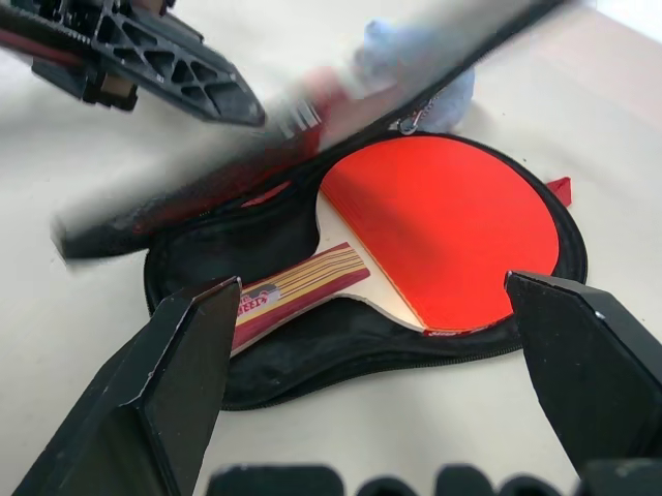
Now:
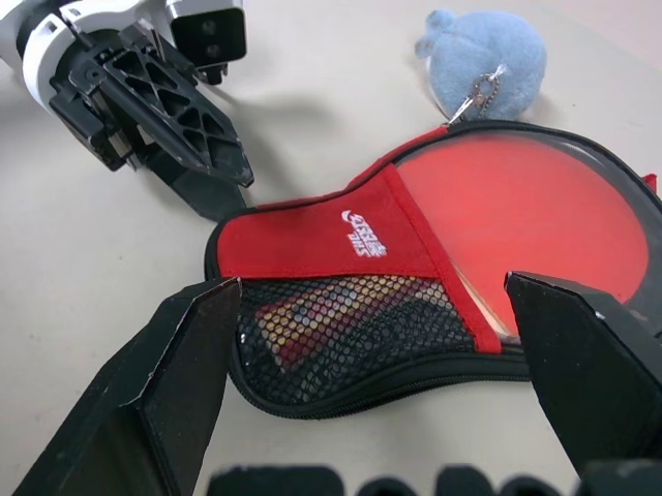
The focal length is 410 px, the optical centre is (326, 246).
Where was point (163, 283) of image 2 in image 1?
[105, 287]
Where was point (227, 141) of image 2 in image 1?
moved
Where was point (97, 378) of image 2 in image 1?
on the gripper
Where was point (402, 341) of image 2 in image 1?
[333, 334]
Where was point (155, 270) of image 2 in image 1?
[97, 274]
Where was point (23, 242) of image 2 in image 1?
out of view
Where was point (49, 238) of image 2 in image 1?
out of view
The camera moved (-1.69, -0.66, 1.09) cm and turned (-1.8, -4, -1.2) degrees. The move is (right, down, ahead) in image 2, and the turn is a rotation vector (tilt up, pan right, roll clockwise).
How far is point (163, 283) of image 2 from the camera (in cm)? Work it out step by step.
In image 1: (105, 287)
Lens distortion: small
With the camera's turn undone = (105, 287) rotated by (1.8, 4, 1.2) degrees = (140, 269)
Parallax in x = 140 - 163 = -23 px
Pixels from centre = 140 - 326 = -186 px
Depth = (focal length * move right - pixels from centre * move ahead) / parallax = (410 * (-1.69) - (-186) * 1.09) / (-23) = (-692.9 - (-202.74)) / (-23) = -490.16 / (-23) = 21.3 cm
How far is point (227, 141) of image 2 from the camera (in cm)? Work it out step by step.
In image 1: it moved, so can't triangulate
Depth by eye: about 16.1 cm
